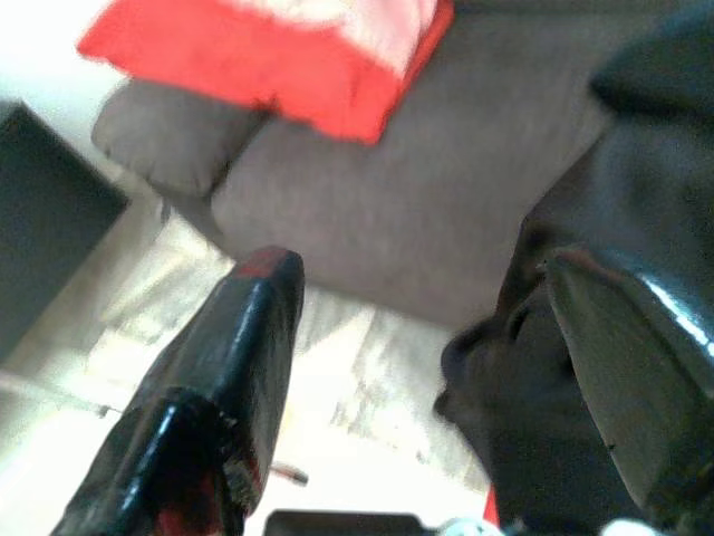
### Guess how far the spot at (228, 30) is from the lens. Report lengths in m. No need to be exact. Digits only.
0.72

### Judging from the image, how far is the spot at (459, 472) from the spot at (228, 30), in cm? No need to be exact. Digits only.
86

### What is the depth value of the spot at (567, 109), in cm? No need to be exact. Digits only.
60

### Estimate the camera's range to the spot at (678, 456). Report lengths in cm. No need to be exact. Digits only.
6

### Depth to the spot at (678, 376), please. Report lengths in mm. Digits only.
62

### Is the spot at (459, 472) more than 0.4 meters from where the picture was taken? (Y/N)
Y

